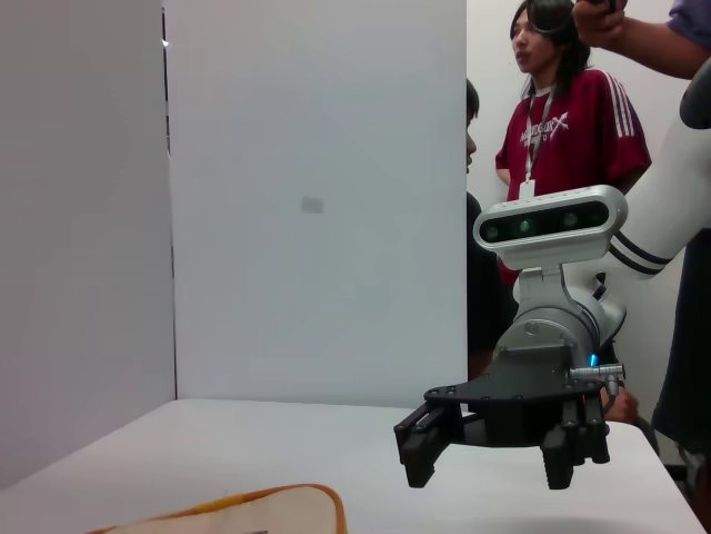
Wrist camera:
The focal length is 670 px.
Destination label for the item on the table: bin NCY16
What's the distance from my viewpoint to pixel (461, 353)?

80.6 cm

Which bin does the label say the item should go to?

The label says it should go to bin NCY16.

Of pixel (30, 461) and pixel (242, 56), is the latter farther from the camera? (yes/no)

Yes

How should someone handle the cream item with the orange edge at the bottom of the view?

Grip it gently by its raised orange edge and lift it slowly, in case there is something loose in or on it.

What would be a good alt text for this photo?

A white robot arm with a black gripper reaches over a white table while people stand behind it.

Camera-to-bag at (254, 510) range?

49.9 cm

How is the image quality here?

Fairly bright, but a bit soft and grainy

